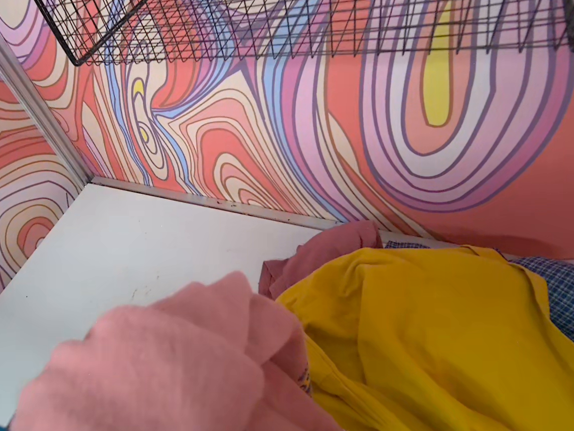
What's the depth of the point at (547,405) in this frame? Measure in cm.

34.1

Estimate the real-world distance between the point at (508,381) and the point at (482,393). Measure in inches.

0.9

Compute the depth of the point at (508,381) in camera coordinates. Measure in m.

0.346

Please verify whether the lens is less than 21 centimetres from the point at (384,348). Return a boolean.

False

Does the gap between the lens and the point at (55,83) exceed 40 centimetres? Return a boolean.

True

